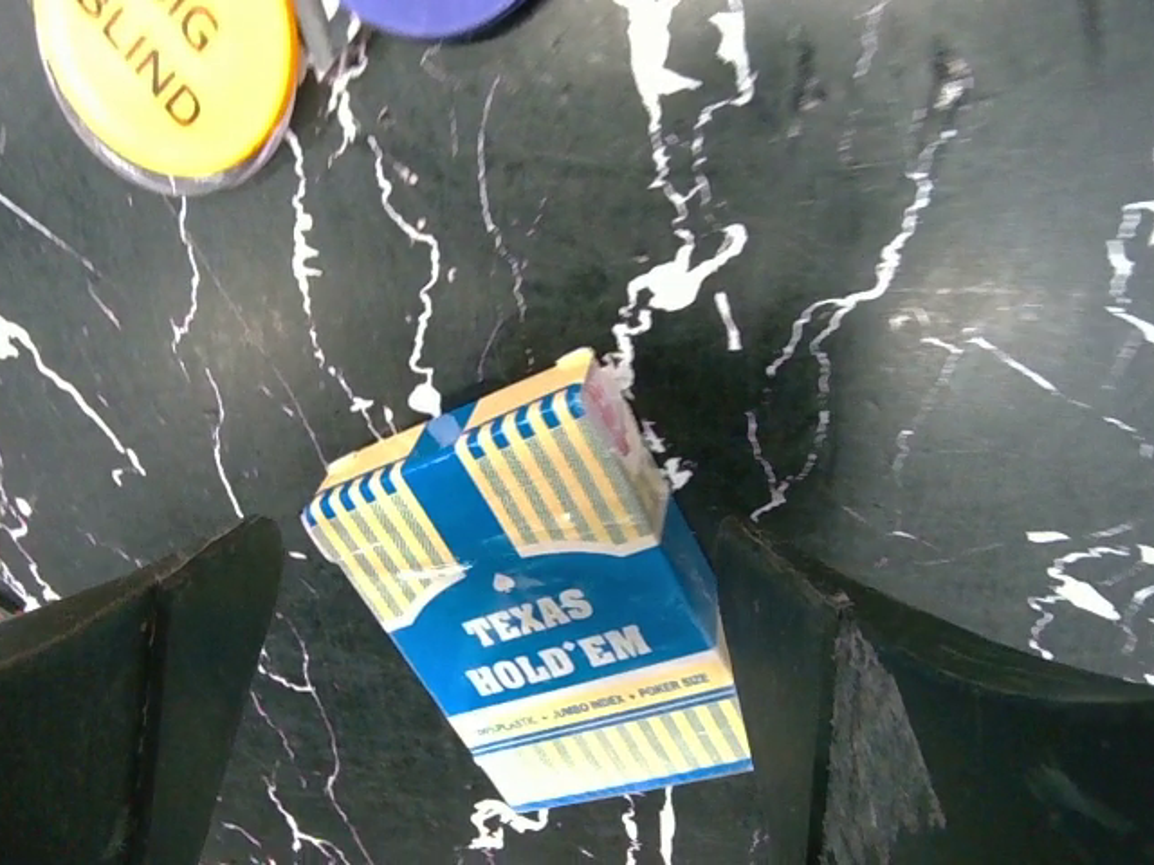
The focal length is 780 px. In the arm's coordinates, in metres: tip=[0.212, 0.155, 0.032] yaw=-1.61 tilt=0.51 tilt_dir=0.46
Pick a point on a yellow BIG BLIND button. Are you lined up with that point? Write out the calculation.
Yellow BIG BLIND button: at (174, 71)
Spot straight below the gripper: (492, 532)
Gap right in the image ≈ -0.058 m
Gap up in the image ≈ 0.080 m
Image right, in the arm's axes = (cos(yaw), sin(yaw)) = (cos(-1.61), sin(-1.61)) = (-0.039, -0.999)
Image up, in the arm's axes = (-sin(yaw), cos(yaw)) = (0.999, -0.039)
Move = gap right × image right + gap up × image up = -0.058 × (-0.039, -0.999) + 0.080 × (0.999, -0.039) = (0.082, 0.055) m
New position = tip + move = (0.212, 0.155) + (0.082, 0.055) = (0.294, 0.210) m
Distance to move = √(0.082² + 0.055²) = 0.099 m
Lined up (within 0.02 m)? 0.099 ≥ 0.02, so no
